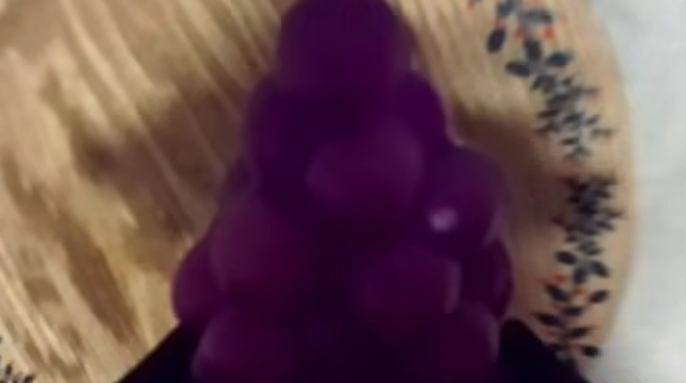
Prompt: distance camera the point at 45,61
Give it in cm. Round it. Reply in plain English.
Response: From the lens, the point at 45,61 is about 20cm away.

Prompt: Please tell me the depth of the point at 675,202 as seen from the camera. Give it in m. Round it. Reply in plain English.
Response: The point at 675,202 is at a depth of 0.18m.

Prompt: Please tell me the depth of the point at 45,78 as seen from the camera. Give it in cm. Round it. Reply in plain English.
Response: Along the camera's viewing axis, the point at 45,78 is 20cm out.

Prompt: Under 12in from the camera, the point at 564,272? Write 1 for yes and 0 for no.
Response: 1

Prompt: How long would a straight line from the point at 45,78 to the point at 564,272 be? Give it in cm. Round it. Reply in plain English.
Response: In the real scene, the point at 45,78 and the point at 564,272 are separated by 19cm, point to point.

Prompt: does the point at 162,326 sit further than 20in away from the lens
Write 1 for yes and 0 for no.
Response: 0

